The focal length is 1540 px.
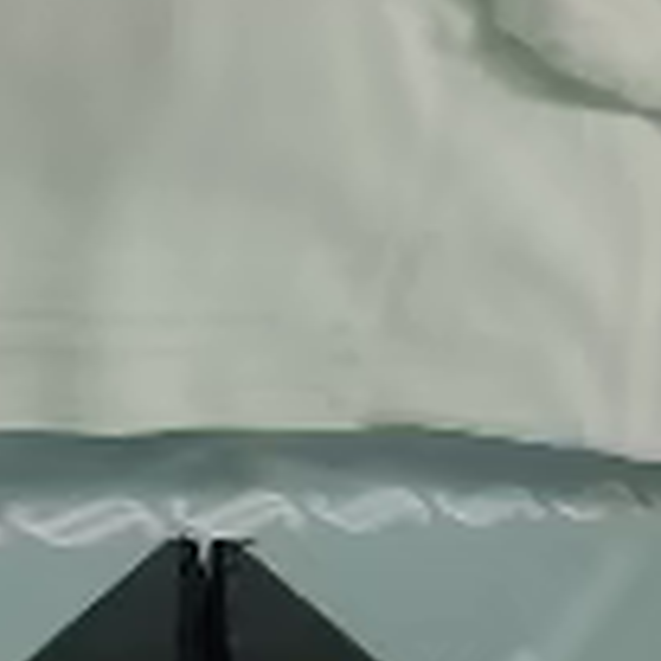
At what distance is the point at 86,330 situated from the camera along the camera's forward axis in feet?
0.935

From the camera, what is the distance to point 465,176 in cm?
33.9

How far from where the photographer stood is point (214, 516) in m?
0.306

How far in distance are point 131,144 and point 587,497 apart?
14.9cm

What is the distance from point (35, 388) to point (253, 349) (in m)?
0.049

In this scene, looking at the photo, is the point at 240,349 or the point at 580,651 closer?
the point at 240,349

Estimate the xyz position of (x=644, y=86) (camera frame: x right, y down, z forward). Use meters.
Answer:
(0.074, -0.058, 0.371)

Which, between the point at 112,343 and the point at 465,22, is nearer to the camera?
the point at 112,343

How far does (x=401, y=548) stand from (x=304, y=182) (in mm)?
84

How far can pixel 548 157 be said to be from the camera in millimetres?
354

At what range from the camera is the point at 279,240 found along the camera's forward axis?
0.310m

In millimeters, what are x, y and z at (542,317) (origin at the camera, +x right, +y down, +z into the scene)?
(48, -3, 358)

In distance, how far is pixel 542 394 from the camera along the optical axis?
1.181 feet

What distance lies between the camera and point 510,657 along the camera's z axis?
14.19 inches

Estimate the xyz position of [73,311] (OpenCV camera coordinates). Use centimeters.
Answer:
(-4.7, -0.4, 28.3)

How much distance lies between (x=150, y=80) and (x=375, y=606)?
124 mm

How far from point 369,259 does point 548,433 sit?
0.225 feet

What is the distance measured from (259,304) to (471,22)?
0.264 ft

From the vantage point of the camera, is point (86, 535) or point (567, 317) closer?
point (86, 535)

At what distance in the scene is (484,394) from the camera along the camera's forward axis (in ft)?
1.145

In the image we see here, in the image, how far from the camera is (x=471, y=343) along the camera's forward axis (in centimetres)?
34.5
